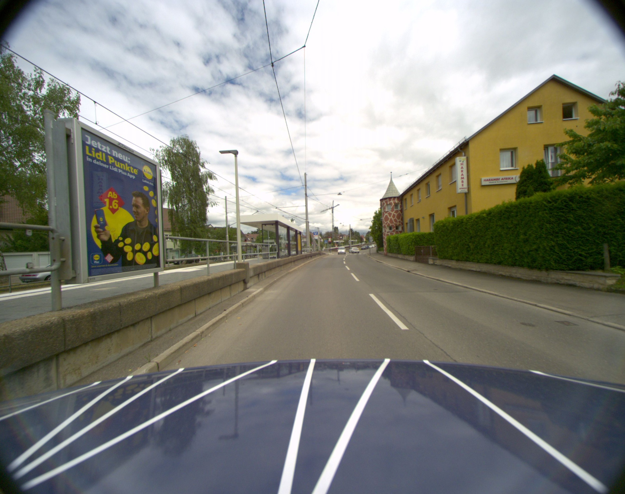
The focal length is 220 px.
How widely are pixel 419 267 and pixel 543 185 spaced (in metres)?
7.69

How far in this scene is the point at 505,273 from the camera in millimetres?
9111

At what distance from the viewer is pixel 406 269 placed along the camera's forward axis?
48.6 feet

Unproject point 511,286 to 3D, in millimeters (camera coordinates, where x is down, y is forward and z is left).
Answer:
(1324, 7917, -7115)

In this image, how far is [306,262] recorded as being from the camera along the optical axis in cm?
2149

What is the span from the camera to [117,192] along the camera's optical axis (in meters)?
3.01

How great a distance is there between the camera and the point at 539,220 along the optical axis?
7.28 m

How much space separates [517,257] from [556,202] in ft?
7.54

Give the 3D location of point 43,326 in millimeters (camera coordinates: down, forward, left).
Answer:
(847, 2406, 2967)

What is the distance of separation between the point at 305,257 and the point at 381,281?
46.0 ft

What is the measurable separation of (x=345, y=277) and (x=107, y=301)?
10037mm

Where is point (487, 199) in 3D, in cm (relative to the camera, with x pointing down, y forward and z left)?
(-336, 1482, -1175)

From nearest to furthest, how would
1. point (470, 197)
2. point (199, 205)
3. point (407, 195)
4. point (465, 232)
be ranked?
1. point (465, 232)
2. point (470, 197)
3. point (199, 205)
4. point (407, 195)

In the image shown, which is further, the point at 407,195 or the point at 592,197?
the point at 407,195

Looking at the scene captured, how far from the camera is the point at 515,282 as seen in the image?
27.8ft

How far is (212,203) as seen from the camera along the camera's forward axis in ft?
86.1

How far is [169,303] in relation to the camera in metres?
3.70

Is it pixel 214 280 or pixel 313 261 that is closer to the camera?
pixel 214 280

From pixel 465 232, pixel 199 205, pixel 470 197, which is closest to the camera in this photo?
pixel 465 232

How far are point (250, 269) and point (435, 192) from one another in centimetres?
1934

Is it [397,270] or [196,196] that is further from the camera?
[196,196]

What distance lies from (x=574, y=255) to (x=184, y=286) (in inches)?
429

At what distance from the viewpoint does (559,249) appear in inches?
268
